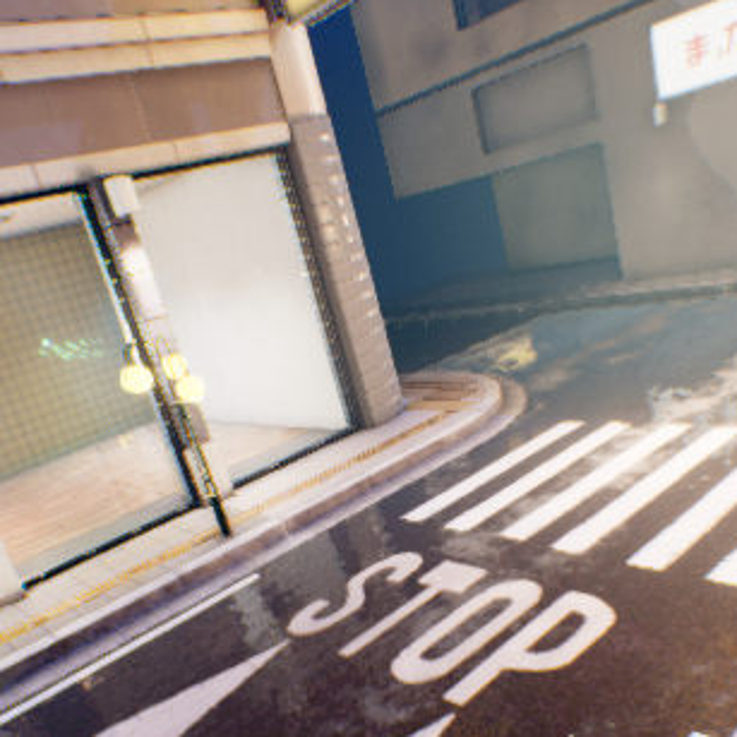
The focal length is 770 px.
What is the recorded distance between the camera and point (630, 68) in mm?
18090

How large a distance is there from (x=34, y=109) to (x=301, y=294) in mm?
4322

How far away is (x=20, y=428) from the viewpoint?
15965mm

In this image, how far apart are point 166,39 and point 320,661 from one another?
25.1 feet

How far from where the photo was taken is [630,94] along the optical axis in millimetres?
18241

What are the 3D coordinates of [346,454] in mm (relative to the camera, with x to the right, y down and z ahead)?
(-300, 1319, 11046)

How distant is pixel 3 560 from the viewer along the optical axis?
8.71 meters

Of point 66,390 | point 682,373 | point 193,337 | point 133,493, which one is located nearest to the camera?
point 682,373

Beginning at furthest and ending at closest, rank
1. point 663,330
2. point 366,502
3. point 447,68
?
point 447,68 > point 663,330 > point 366,502

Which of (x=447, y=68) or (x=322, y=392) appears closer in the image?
(x=322, y=392)

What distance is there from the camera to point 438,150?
23139 millimetres

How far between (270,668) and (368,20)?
70.0 ft

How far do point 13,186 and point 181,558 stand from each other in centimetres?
450

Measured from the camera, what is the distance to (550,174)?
25.8 m

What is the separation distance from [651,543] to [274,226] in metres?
7.75

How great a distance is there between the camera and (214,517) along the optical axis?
9.86 meters

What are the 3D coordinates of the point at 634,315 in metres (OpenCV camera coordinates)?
(5.60, -0.98, 16.23)

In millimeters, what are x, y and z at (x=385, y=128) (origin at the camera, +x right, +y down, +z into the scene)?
(565, -6911, 24508)

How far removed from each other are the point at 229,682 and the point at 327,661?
858mm

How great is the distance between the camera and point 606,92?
18688 millimetres

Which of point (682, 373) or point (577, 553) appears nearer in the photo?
point (577, 553)

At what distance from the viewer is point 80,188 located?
975 cm
